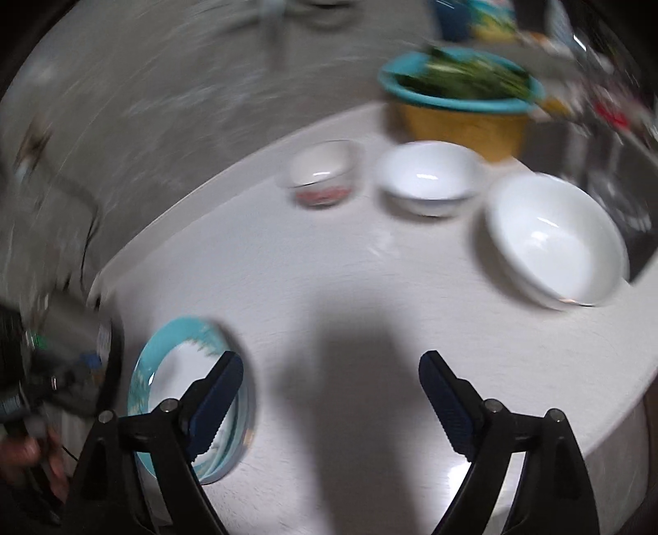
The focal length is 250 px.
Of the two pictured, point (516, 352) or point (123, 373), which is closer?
point (516, 352)

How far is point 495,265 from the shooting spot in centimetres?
22.5

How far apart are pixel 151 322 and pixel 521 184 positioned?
609 millimetres

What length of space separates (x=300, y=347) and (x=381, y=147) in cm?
37.2

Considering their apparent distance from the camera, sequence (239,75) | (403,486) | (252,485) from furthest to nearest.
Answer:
1. (239,75)
2. (252,485)
3. (403,486)

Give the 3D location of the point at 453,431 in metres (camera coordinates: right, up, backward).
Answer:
(0.044, -0.053, -0.069)

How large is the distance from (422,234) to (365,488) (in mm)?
278

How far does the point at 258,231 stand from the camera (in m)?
0.395

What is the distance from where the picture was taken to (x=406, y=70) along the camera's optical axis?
1.037 ft

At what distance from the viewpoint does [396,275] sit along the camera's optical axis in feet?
0.875

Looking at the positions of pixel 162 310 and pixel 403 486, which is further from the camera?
pixel 162 310

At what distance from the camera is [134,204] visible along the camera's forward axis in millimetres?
436

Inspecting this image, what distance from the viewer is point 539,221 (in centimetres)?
20.8

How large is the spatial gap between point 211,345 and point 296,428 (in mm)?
143

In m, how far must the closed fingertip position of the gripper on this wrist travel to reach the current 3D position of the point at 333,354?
0.126

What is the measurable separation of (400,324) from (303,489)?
0.197 metres

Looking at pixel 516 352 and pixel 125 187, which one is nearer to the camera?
pixel 516 352

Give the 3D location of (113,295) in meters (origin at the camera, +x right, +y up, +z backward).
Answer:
(-0.641, -0.045, -0.540)

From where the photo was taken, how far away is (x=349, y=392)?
0.732 feet

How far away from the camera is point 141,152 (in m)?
0.356

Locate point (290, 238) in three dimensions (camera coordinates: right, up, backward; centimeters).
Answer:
(-5.5, 6.2, -35.8)

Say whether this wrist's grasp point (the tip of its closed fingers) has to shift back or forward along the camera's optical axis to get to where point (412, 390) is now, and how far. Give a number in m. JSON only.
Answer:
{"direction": "forward", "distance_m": 0.074}

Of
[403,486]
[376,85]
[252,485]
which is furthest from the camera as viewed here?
[376,85]

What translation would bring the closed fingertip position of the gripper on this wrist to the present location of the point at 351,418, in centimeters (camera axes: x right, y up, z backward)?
(1.9, -9.3, -8.1)

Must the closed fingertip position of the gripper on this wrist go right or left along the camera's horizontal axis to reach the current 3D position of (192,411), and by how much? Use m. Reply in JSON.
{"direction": "left", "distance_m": 0.045}

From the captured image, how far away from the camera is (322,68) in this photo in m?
0.331

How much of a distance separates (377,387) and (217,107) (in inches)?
19.82
